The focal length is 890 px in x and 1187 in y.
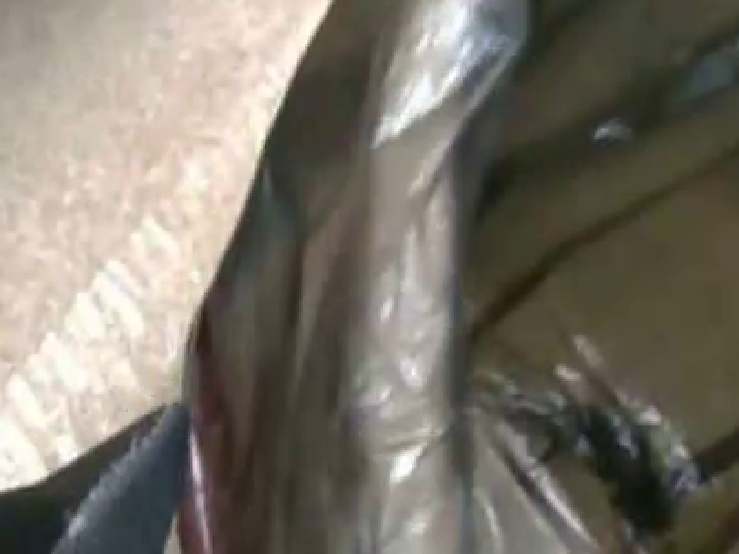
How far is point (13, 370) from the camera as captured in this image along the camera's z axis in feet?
1.005

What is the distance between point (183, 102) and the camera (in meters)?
0.361

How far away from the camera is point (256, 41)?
38.3 centimetres

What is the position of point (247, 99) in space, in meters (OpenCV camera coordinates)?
(-0.049, -0.053, 0.373)

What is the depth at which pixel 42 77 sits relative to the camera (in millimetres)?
341

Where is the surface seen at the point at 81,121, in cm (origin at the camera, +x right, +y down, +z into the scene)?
(-10.6, -4.2, 34.1)

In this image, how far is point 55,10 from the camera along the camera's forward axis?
351 mm

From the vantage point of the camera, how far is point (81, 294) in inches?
12.68

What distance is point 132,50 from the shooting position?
14.10 inches

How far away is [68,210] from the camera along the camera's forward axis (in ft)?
1.081

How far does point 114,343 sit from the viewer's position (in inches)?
12.68

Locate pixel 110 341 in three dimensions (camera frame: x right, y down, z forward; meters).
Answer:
(-0.092, 0.018, 0.321)
